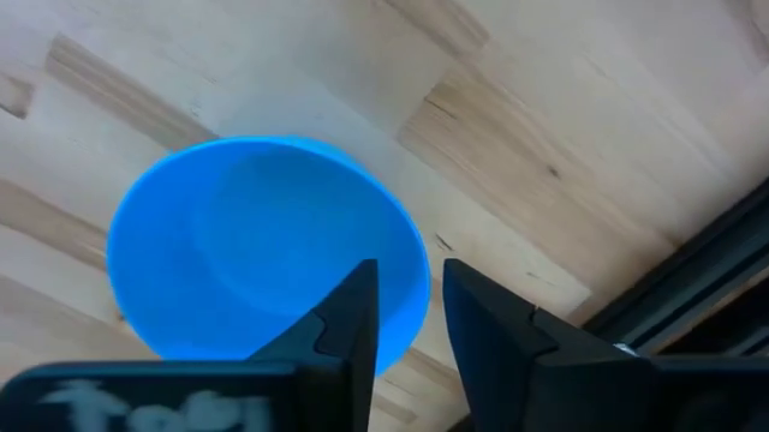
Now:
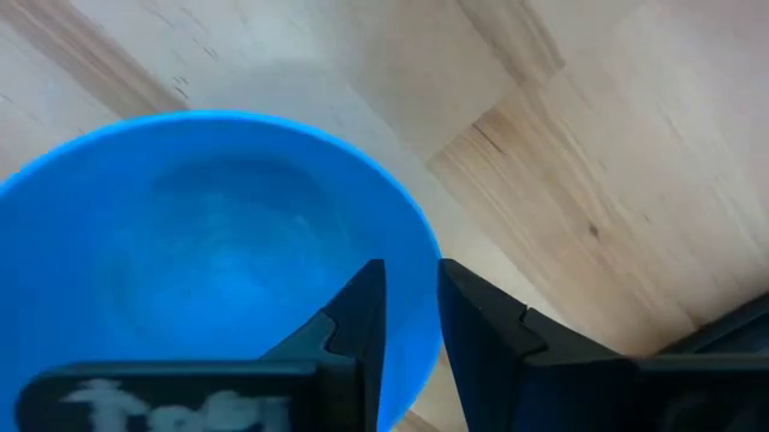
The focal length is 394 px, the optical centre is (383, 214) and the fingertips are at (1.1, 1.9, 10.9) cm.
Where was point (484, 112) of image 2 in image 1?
[433, 87]
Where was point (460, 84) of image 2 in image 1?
[408, 68]
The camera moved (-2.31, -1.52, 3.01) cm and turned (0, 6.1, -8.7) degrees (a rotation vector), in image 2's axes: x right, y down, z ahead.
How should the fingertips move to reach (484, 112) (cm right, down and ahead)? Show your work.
Same point in image 1: (433, 87)
Lens distortion: small
Corrected for the turn = (433, 87) rotated by (0, -6.1, 8.7) degrees = (409, 94)
Disparity in x = 409 - 484 = -75 px
Pixels from centre = 409 - 383 = 26 px
Depth = (focal length · move right - pixels from centre · move ahead) / disparity = (394 · (-2.31) - 26 · 3.01) / (-75) = (-910.14 - 78.26) / (-75) = -988.4 / (-75) = 13.2 cm
Right of the camera = (x - centre x) · depth / focal length = (484 - 383) · 13.2 / 394 = 3.4 cm
Down from the camera = (y - centre y) · depth / focal length = (112 - 214) · 13.2 / 394 = -3.4 cm
From the fingertips = (right, down, depth) - fingertips = (3.4, -3.4, 13.2) - (1.1, 1.9, 10.9) = (2.3, -5.3, 2.3) cm
Between the fingers? no
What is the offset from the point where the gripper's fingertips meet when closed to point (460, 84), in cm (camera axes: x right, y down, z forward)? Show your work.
Same point in image 1: (408, 68)
Lens distortion: small
Corrected for the turn = (408, 68) rotated by (0, -6.1, 8.7) degrees = (388, 71)
Disparity in x = 388 - 460 = -72 px
Pixels from centre = 388 - 383 = 5 px
Depth = (focal length · move right - pixels from centre · move ahead) / disparity = (394 · (-2.31) - 5 · 3.01) / (-72) = (-910.14 - 15.05) / (-72) = -925.19 / (-72) = 12.8 cm
Right of the camera = (x - centre x) · depth / focal length = (460 - 383) · 12.8 / 394 = 2.5 cm
Down from the camera = (y - centre y) · depth / focal length = (84 - 214) · 12.8 / 394 = -4.2 cm
From the fingertips = (right, down, depth) - fingertips = (2.5, -4.2, 12.8) - (1.1, 1.9, 10.9) = (1.4, -6.1, 1.9) cm
Between the fingers? no
